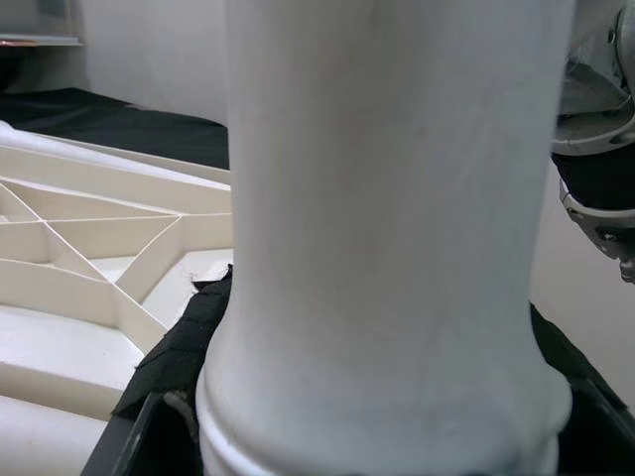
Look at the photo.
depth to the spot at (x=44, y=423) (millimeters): 173
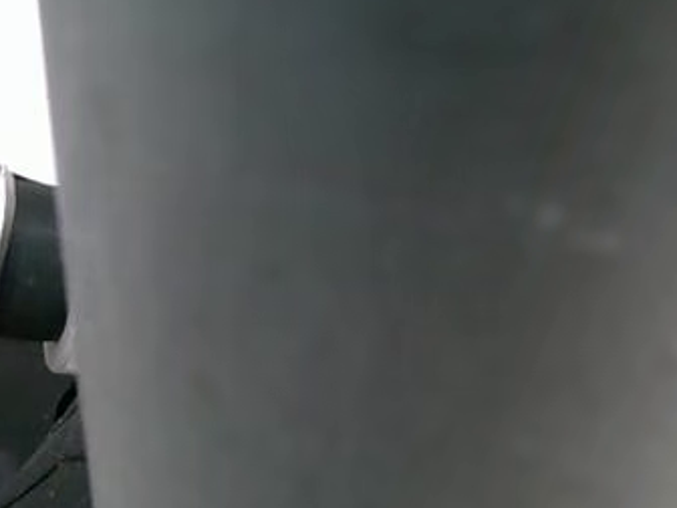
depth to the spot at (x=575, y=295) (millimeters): 46
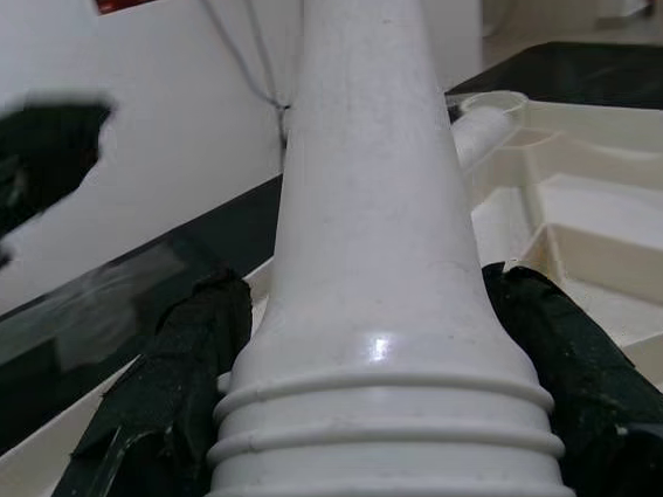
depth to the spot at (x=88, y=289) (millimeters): 354
